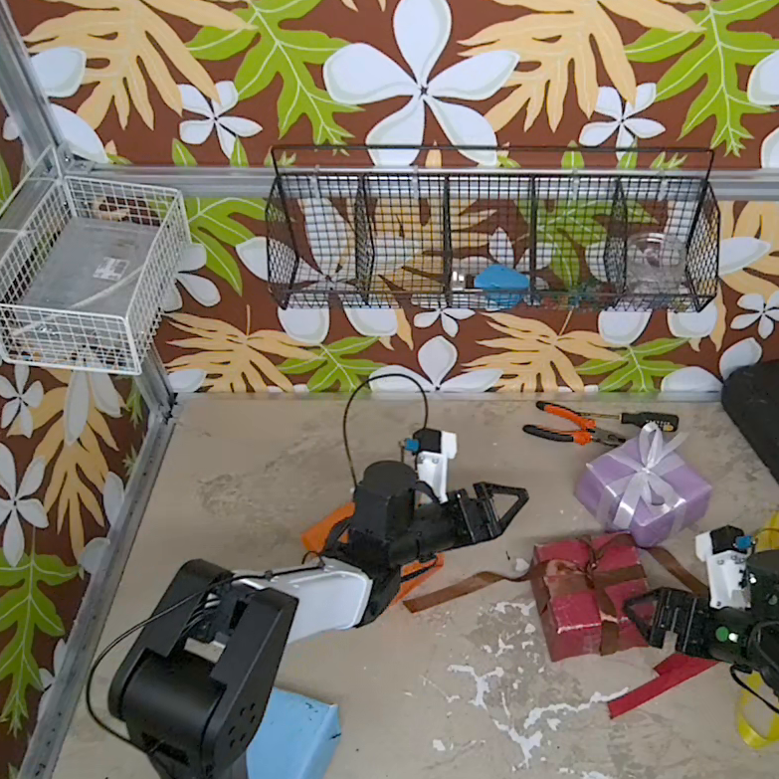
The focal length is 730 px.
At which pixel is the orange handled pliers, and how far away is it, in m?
(589, 433), 1.167 m
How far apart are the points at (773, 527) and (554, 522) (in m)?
0.319
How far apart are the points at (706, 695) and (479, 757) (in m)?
0.298
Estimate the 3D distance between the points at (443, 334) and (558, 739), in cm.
64.2
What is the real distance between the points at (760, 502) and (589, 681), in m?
0.401
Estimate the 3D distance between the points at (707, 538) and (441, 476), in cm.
31.2
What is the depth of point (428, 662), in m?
0.938
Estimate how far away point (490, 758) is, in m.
0.863
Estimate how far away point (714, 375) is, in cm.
124.9
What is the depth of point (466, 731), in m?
0.885
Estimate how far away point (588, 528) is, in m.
1.064
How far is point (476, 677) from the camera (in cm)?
92.6
